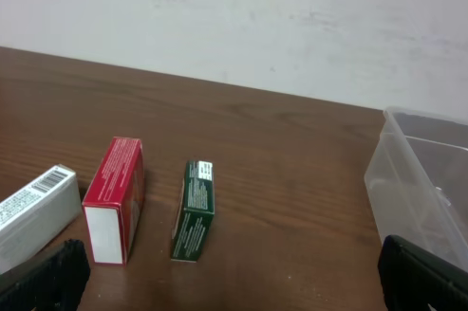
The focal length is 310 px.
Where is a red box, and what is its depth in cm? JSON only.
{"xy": [113, 202], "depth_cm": 22.2}
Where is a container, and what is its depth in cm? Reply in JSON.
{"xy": [446, 175], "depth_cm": 38.9}
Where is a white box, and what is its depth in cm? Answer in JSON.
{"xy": [3, 238], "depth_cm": 21.8}
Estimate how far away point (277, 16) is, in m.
0.528
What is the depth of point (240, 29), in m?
0.547
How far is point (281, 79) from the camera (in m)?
0.588
